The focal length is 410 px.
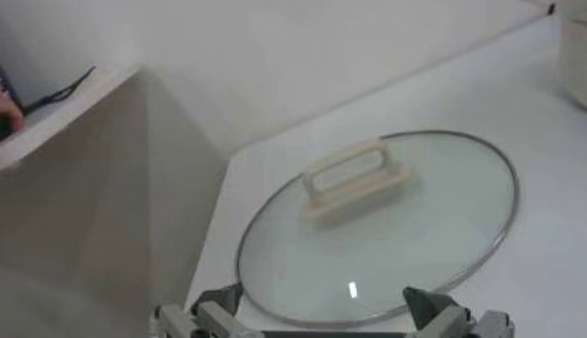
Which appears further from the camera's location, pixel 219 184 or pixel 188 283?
pixel 188 283

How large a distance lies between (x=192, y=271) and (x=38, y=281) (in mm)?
325

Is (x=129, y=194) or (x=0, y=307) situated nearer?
(x=129, y=194)

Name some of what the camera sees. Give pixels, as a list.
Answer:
- glass lid (379, 224)

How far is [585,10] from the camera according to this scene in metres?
0.324

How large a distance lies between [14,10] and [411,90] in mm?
597

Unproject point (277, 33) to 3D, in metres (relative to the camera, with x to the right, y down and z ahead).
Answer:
(-0.024, -0.205, 0.638)

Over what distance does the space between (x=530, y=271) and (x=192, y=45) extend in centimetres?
55.6

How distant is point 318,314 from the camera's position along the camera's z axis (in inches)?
12.64

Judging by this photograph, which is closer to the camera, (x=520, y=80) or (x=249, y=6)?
(x=520, y=80)

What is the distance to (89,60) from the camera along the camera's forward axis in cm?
66.0

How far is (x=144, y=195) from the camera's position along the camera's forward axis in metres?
0.769

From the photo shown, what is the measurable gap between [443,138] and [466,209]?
0.431 feet

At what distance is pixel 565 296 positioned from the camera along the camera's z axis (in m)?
0.244

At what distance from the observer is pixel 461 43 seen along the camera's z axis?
25.14 inches

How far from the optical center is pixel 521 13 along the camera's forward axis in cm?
61.7

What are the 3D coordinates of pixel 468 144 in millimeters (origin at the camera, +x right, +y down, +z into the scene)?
(182, -25, 422)

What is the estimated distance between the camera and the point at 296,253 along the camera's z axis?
0.396 m
